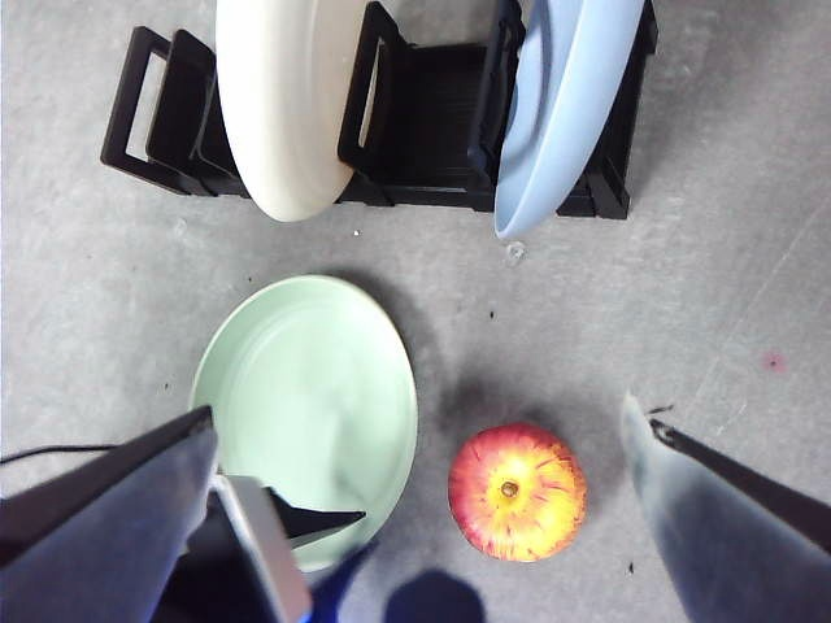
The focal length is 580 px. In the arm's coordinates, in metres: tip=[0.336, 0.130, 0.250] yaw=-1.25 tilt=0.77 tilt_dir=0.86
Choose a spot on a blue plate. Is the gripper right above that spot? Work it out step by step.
Blue plate: pixel (565, 104)
Going straight down, the gripper lands at: (603, 454)
Offset right in the picture: about 0.023 m (measured in the arm's xy plane; from this camera angle, the point appears left of the landing spot)
Offset up in the picture: about 0.118 m
Picture right, in the arm's axes = (cos(yaw), sin(yaw)) = (cos(-1.25), sin(-1.25)) = (0.315, -0.949)
Picture up, in the arm's axes = (-sin(yaw), cos(yaw)) = (0.949, 0.315)
Move = offset right * picture right + offset up * picture up = 0.023 * (0.315, -0.949) + 0.118 * (0.949, 0.315) = (0.119, 0.015) m
New position = tip + move = (0.336, 0.130) + (0.119, 0.015) = (0.455, 0.145) m
Length of the move = sqrt(0.119^2 + 0.015^2) = 0.120 m
Lined up (within 0.02 m)? 0.120 >= 0.02, so no
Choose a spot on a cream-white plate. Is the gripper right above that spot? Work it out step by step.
Cream-white plate: pixel (279, 97)
Going straight down, the gripper lands at: (603, 454)
Offset right in the picture: about -0.108 m
Offset up in the picture: about 0.159 m
Picture right, in the arm's axes = (cos(yaw), sin(yaw)) = (cos(-1.25), sin(-1.25)) = (0.315, -0.949)
Picture up, in the arm's axes = (-sin(yaw), cos(yaw)) = (0.949, 0.315)
Move = offset right * picture right + offset up * picture up = -0.108 * (0.315, -0.949) + 0.159 * (0.949, 0.315) = (0.117, 0.153) m
New position = tip + move = (0.336, 0.130) + (0.117, 0.153) = (0.453, 0.283) m
Length of the move = sqrt(0.117^2 + 0.153^2) = 0.193 m
Lined up (within 0.02 m)? 0.193 >= 0.02, so no
